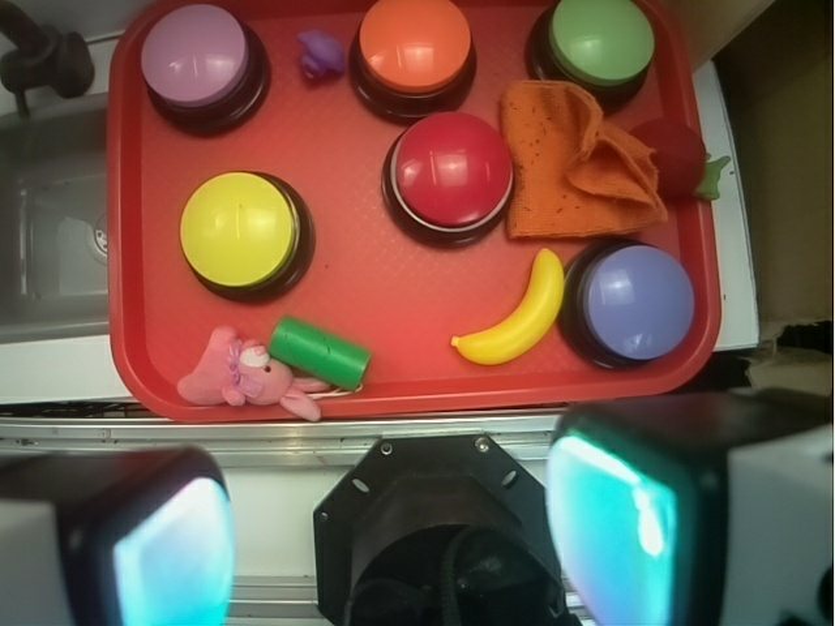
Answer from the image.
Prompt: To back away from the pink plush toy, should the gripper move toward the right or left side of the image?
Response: right

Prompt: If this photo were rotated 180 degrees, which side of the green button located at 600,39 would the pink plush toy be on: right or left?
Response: right

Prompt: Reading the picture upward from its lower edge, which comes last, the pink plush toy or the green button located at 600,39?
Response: the green button

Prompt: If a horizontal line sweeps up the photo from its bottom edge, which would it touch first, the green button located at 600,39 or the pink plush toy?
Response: the pink plush toy

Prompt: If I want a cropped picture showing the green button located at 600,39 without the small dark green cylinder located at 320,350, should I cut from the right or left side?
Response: left

